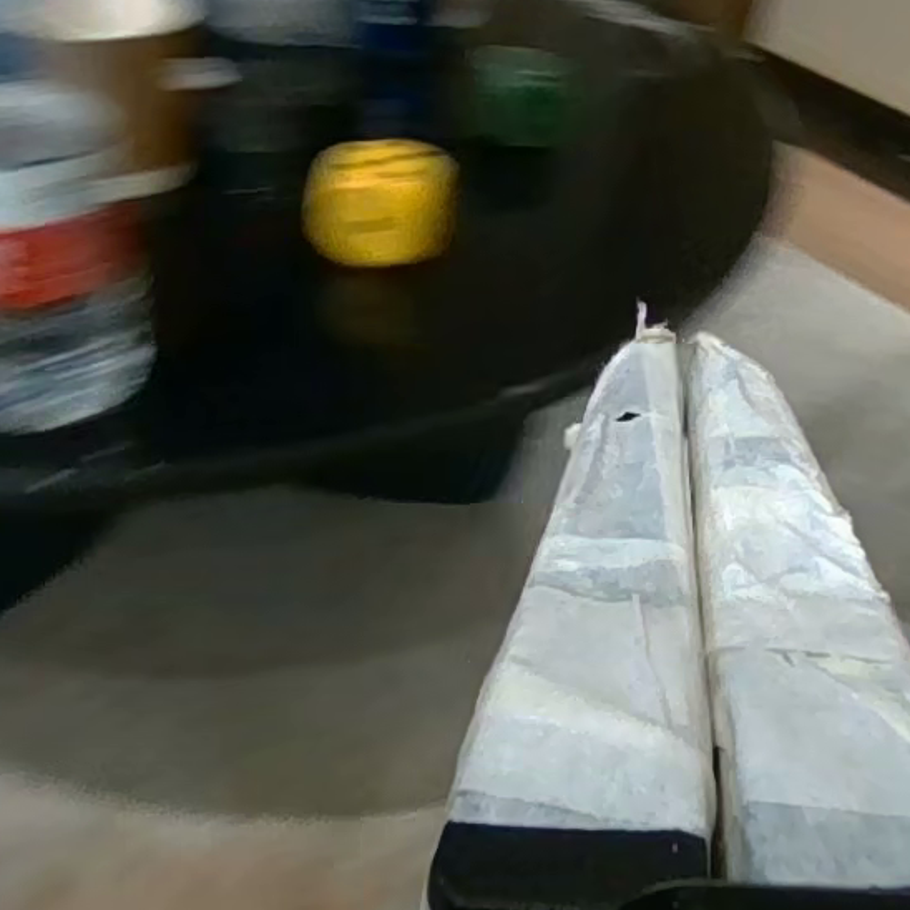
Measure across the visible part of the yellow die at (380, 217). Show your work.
Real size: about 6.4 cm
Edges: (380, 140), (380, 266)
Apparent size = 266 - 140 = 126 px
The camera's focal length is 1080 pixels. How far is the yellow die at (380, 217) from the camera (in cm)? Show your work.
Depth = focal length * real size / apparent size = 1080 * 6.4 / 126 = 54.9 cm
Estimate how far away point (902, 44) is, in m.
1.707
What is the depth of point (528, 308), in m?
0.546
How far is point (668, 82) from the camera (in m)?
0.810
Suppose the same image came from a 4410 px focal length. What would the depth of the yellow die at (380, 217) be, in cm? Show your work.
Depth = focal length * real size / apparent size = 4410 * 6.4 / 126 = 224.0 cm
